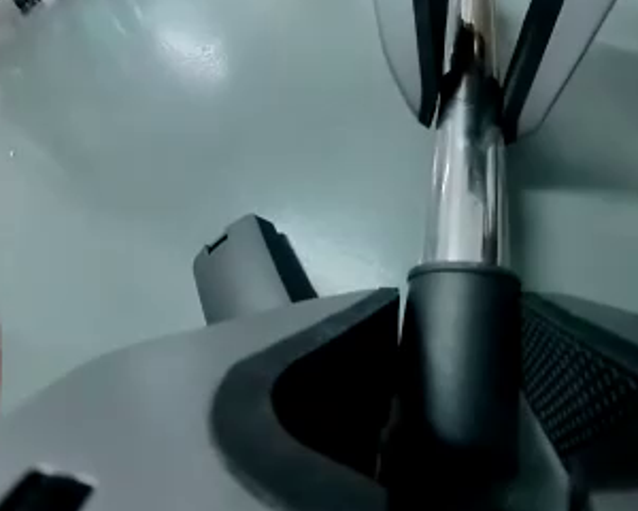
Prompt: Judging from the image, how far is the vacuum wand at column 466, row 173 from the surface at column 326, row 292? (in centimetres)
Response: 9.7 cm

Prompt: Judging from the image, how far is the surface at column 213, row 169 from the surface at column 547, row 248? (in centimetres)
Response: 21.5 cm

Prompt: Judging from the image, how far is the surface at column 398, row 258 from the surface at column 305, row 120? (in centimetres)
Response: 12.0 cm

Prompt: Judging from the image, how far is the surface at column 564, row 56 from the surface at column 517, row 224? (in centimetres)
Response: 9.2 cm

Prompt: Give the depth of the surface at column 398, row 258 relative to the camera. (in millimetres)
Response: 166 mm

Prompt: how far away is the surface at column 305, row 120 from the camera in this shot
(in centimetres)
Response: 21.8 cm

